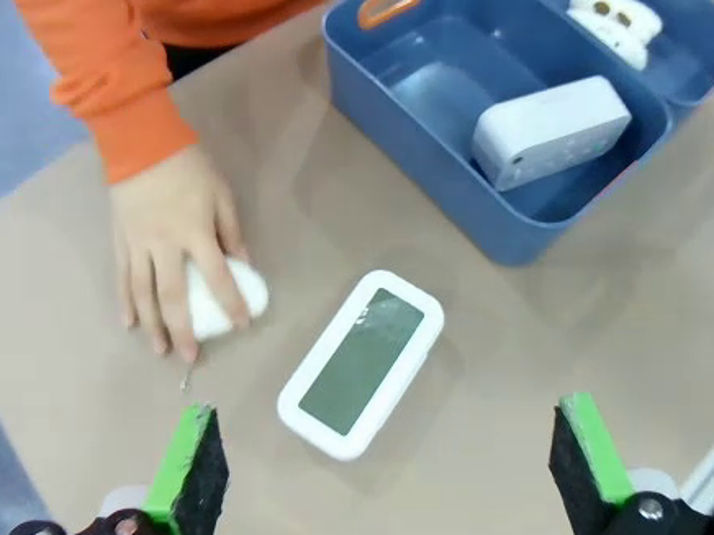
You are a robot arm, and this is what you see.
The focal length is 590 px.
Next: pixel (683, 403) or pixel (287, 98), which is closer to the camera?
Pixel (683, 403).

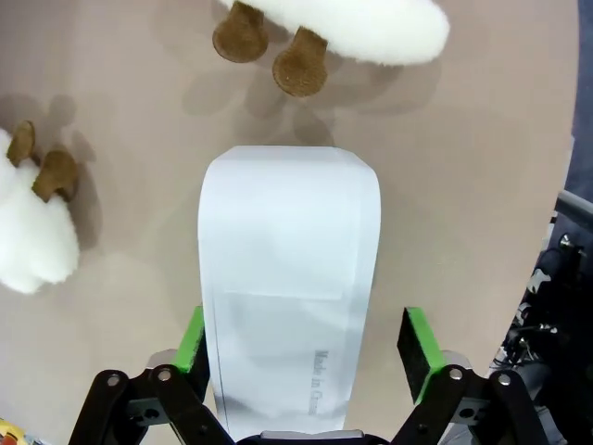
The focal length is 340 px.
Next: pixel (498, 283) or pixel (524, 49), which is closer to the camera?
Pixel (524, 49).

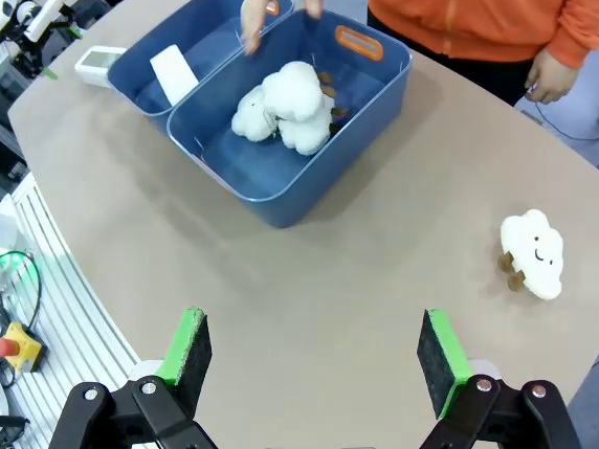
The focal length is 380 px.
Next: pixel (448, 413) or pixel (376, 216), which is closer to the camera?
Pixel (448, 413).

